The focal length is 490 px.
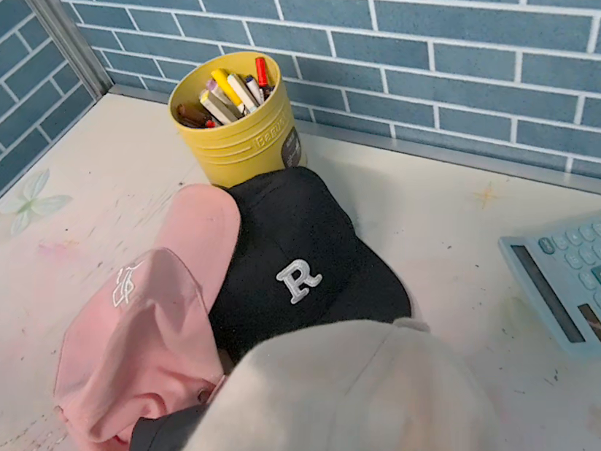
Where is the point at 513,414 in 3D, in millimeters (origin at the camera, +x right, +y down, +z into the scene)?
(178, 146, 401)

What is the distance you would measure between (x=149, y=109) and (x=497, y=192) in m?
0.558

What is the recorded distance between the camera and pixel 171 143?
0.747 meters

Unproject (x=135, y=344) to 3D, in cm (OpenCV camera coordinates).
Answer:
(-13.3, 9.0, 42.1)

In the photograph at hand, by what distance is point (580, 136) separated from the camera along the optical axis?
49.8 cm

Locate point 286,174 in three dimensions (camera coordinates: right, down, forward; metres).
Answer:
(-0.012, -0.048, 0.498)

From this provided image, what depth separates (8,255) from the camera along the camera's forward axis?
0.696m

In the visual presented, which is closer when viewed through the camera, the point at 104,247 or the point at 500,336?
the point at 500,336

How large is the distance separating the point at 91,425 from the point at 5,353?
0.232 metres

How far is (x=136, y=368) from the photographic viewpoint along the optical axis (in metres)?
0.434

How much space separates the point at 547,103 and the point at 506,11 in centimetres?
10.7

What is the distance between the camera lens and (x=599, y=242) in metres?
0.445

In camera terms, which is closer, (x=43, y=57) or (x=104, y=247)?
(x=104, y=247)

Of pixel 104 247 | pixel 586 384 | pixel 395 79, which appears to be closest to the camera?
pixel 586 384

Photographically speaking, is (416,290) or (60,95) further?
(60,95)

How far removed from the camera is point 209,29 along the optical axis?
67.2 centimetres

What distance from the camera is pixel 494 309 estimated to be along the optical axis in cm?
45.6

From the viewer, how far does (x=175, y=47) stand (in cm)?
74.4

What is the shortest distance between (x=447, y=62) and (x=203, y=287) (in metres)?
0.333

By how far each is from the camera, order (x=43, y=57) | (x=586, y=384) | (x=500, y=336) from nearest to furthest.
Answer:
(x=586, y=384), (x=500, y=336), (x=43, y=57)

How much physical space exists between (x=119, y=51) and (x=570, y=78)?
683 millimetres

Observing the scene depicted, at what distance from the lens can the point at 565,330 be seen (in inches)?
15.63

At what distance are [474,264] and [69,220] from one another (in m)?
0.537
